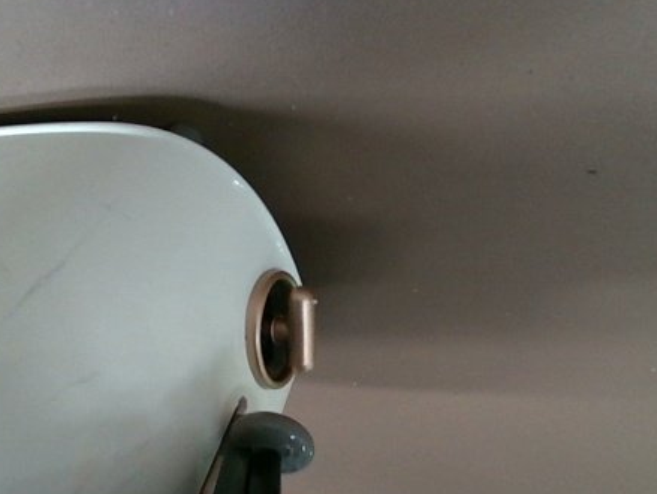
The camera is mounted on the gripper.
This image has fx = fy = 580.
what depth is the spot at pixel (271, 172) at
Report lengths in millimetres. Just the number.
202
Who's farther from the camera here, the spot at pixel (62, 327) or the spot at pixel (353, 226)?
spot at pixel (353, 226)
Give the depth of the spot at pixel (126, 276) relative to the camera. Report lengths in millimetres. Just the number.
146
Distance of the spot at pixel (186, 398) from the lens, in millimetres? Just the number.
145
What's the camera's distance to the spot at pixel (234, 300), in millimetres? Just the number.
170
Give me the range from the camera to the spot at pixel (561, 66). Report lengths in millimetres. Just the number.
156
